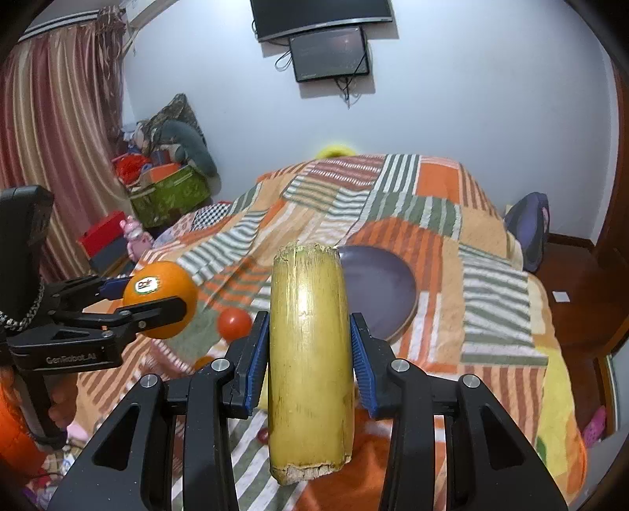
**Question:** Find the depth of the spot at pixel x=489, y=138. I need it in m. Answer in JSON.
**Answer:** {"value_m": 0.93}

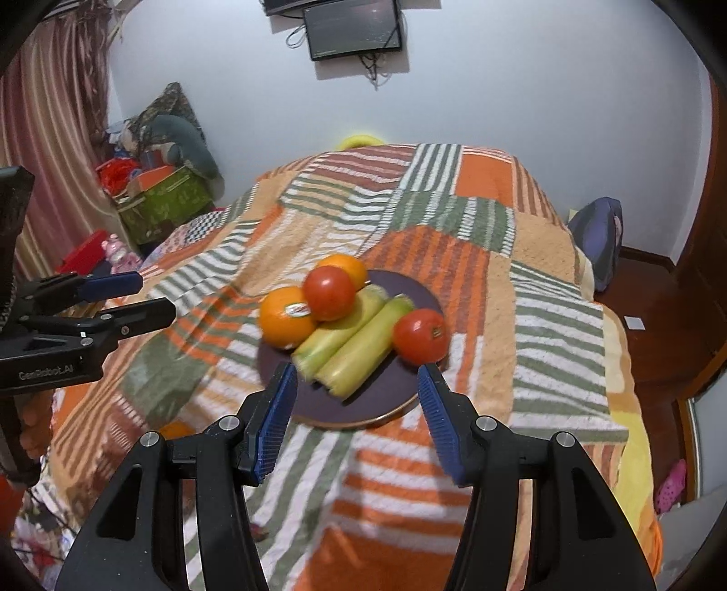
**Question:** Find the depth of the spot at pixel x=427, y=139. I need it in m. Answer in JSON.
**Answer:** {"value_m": 1.09}

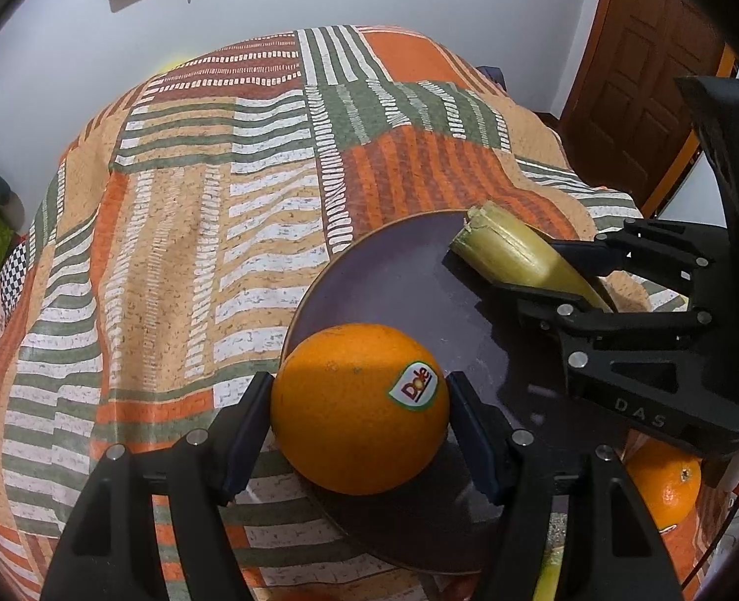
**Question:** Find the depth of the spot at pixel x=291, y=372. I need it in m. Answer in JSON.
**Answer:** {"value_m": 0.10}

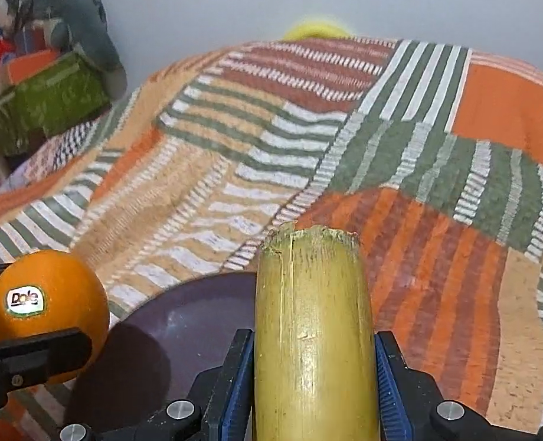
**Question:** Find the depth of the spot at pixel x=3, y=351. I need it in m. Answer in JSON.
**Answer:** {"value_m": 0.10}

